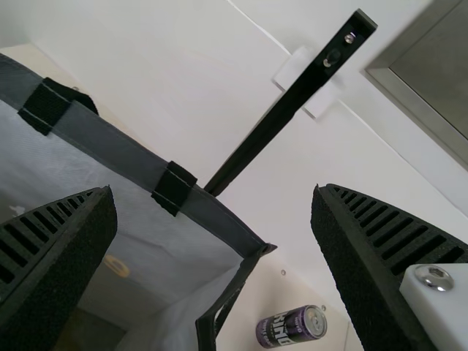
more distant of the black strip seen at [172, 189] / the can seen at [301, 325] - the can
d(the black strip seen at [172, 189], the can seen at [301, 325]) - 41 cm
